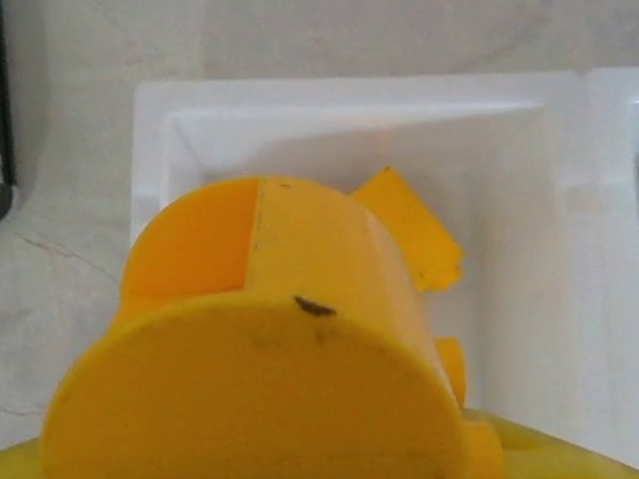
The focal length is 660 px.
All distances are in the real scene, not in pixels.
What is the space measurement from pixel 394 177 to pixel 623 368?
0.093 m

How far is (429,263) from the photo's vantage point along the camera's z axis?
0.231 m

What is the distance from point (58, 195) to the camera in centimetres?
24.7

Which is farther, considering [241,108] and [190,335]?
[241,108]

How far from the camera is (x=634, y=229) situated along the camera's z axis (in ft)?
0.570

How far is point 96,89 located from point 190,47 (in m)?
0.041

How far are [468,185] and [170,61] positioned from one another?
124mm

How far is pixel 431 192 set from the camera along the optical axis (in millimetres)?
244

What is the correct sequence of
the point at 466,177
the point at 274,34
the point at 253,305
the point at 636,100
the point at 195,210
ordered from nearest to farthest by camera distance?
the point at 253,305
the point at 195,210
the point at 636,100
the point at 466,177
the point at 274,34

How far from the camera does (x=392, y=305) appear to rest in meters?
0.064

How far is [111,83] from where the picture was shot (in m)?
0.252

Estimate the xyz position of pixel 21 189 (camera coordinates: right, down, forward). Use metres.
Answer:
(-0.115, -0.019, 0.246)

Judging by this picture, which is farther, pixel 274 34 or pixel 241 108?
pixel 274 34

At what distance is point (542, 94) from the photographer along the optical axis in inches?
7.00

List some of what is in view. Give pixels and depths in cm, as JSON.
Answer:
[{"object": "bins", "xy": [333, 93], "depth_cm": 17.8}]

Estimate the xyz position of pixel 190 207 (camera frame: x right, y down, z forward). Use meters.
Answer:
(-0.016, -0.004, 0.083)

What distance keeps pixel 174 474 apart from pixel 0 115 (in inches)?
7.99

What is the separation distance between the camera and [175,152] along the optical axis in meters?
0.175
